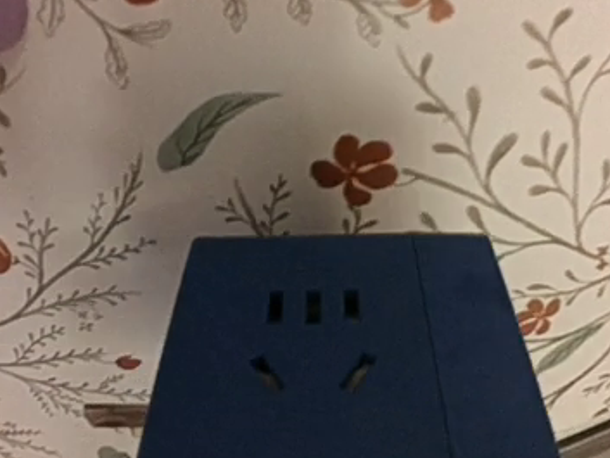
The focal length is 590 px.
[request] Who's closer to the camera, the point at <360, 180> or the point at <405, 368>?
[reply] point at <405, 368>
[request] How far back from the lens is the point at <285, 190> (millimetres)?
[reply] 142
[request] Depth check: which is nearer the camera, the point at <531, 426> or the point at <406, 178>?
[reply] point at <531, 426>
[request] How much further from the camera does the point at <88, 299> appear to be than the point at <280, 396> (millimetres)?
[reply] 69
[request] what's the real distance the point at <406, 178> to the point at <280, 396>
In millimetres, please.
[reply] 75
